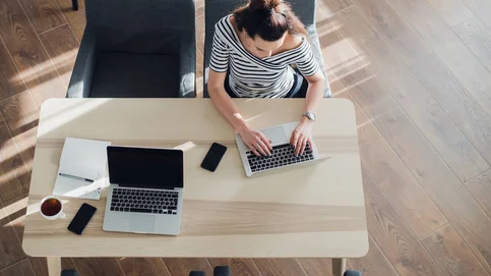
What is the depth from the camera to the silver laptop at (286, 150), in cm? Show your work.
Edge pixels: (246, 176), (328, 157)
Real size across the view ≈ 31.9 cm
Apparent size = sqrt((328 - 246)^2 + (176 - 157)^2) = 84 px
Focal length ≈ 710 px
Depth = focal length * real size / apparent size = 710 * 31.9 / 84 = 269.6 cm
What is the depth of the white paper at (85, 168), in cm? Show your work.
Edge pixels: (85, 138), (79, 198)
Real size across the view ≈ 22.5 cm
Apparent size = sqrt((85 - 79)^2 + (198 - 138)^2) = 60 px
Depth = focal length * real size / apparent size = 710 * 22.5 / 60 = 266.2 cm
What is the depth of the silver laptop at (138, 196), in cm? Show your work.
Edge pixels: (143, 147), (143, 234)
Real size across the view ≈ 31.3 cm
Apparent size = 234 - 147 = 87 px
Depth = focal length * real size / apparent size = 710 * 31.3 / 87 = 255.4 cm
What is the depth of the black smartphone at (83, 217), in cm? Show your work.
Edge pixels: (90, 204), (72, 233)
Real size across the view ≈ 12.1 cm
Apparent size = sqrt((90 - 72)^2 + (233 - 204)^2) = 34 px
Depth = focal length * real size / apparent size = 710 * 12.1 / 34 = 252.7 cm
